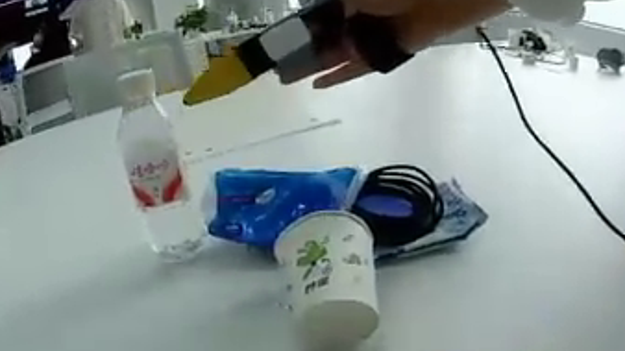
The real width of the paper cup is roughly 5.8 centimeters.
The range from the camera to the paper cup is 25.2 centimeters.
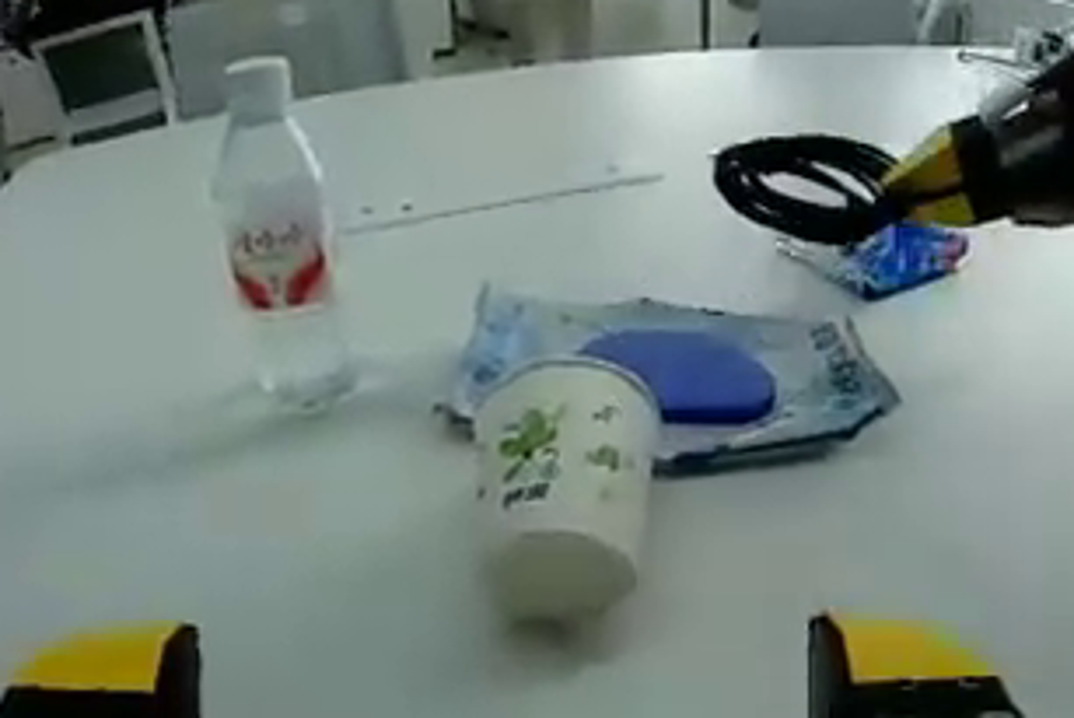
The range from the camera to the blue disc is 35.7 centimeters.
